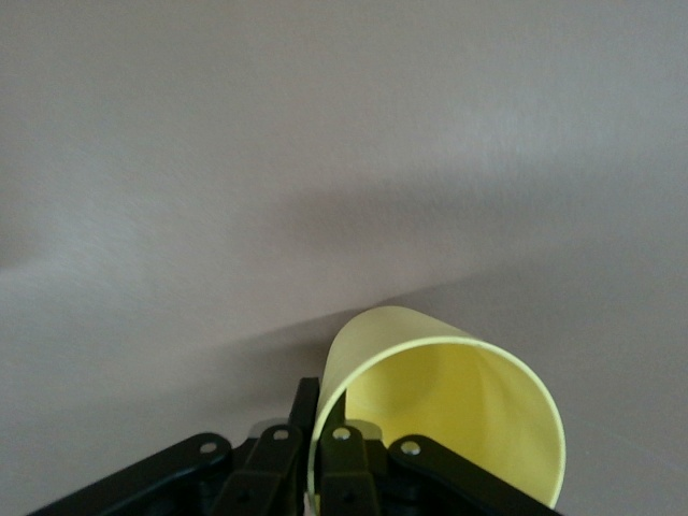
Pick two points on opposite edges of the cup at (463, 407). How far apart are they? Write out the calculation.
Actual span ≈ 8.0 cm
Edge pixels: (316, 412), (555, 404)
Apparent span = √((555 − 316)² + (412 − 404)²) = 239 px
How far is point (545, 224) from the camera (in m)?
0.212
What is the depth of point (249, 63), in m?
0.187
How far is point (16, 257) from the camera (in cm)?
18.3
